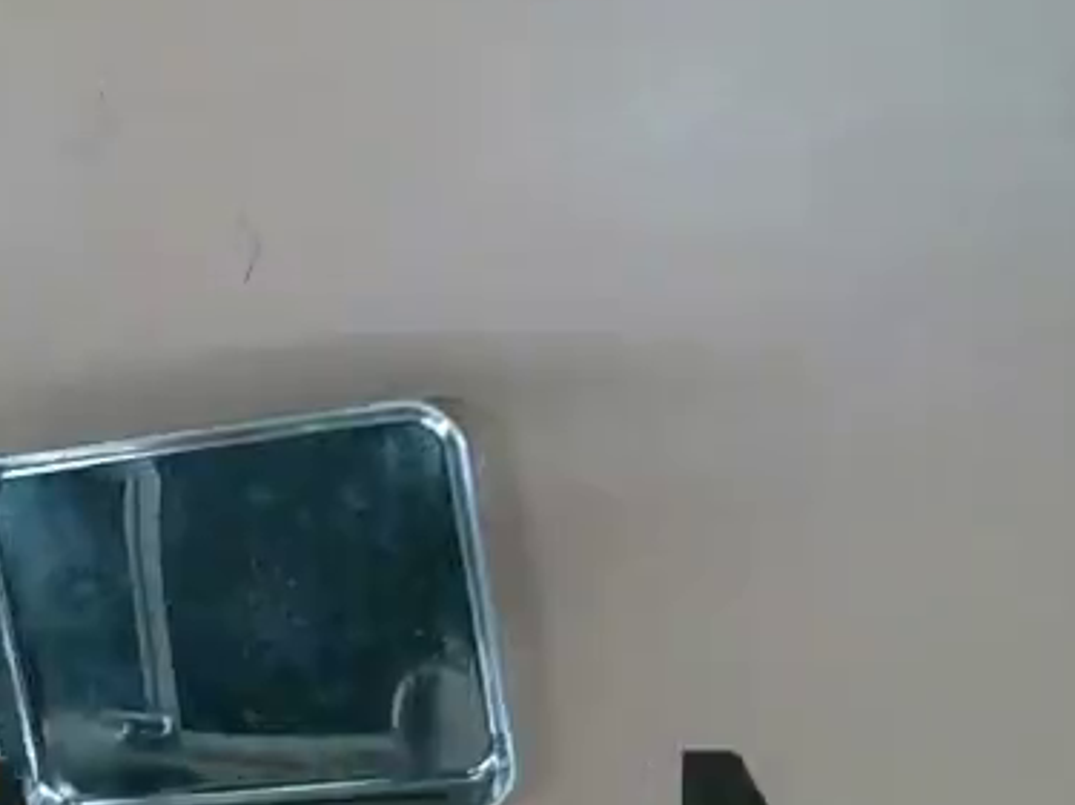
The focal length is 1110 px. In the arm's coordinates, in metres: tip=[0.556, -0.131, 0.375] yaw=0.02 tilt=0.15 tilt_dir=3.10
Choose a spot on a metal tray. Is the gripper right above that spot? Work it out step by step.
Metal tray: at (233, 631)
Going straight down, the gripper lands at: (527, 404)
Gap right in the picture ≈ -0.144 m
Gap up in the picture ≈ -0.115 m
Picture right, in the arm's axes = (cos(yaw), sin(yaw)) = (cos(0.02), sin(0.02)) = (1.000, 0.020)
Picture up, in the arm's axes = (-sin(yaw), cos(yaw)) = (-0.020, 1.000)
Move = gap right · picture right + gap up · picture up = -0.144 · (1.000, 0.020) + (-0.115) · (-0.020, 1.000) = (-0.142, -0.118) m
New position = tip + move = (0.556, -0.131) + (-0.142, -0.118) = (0.414, -0.249) m
Length of the move = √((-0.142)² + (-0.118)²) = 0.185 m
Lined up (within 0.02 m)? 0.185 ≥ 0.02, so no
